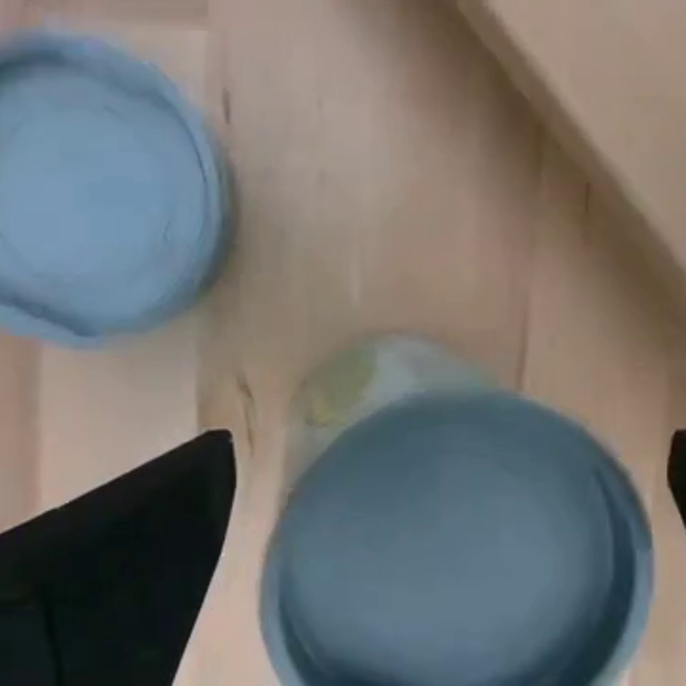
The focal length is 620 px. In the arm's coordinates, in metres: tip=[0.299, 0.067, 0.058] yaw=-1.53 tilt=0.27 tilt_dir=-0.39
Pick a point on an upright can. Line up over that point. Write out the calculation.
Upright can: at (452, 540)
Spot straight below the gripper: (464, 450)
Gap right in the image: about -0.003 m
Gap up in the image: about -0.012 m
Image right, in the arm's axes = (cos(yaw), sin(yaw)) = (cos(-1.53), sin(-1.53)) = (0.041, -0.999)
Image up, in the arm's axes = (-sin(yaw), cos(yaw)) = (0.999, 0.041)
Move = gap right * image right + gap up * image up = -0.003 * (0.041, -0.999) + (-0.012) * (0.999, 0.041) = (-0.012, 0.003) m
Target = tip + move = (0.299, 0.067) + (-0.012, 0.003) = (0.287, 0.070) m
Length of the move = sqrt((-0.012)^2 + 0.003^2) = 0.012 m
Lined up before the move (within 0.02 m)? 0.012 < 0.02, so yes
